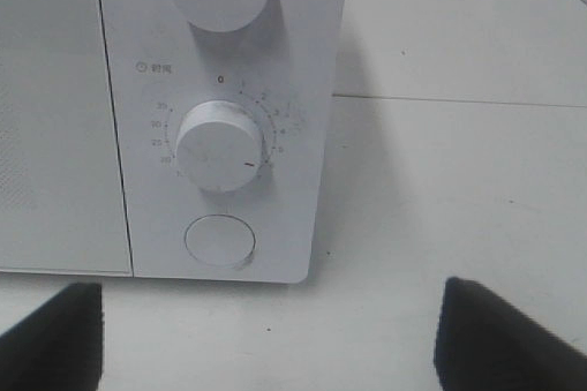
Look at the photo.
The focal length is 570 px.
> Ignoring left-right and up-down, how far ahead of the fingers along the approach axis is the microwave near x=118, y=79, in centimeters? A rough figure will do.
14 cm
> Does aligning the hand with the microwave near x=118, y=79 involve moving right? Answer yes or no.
no
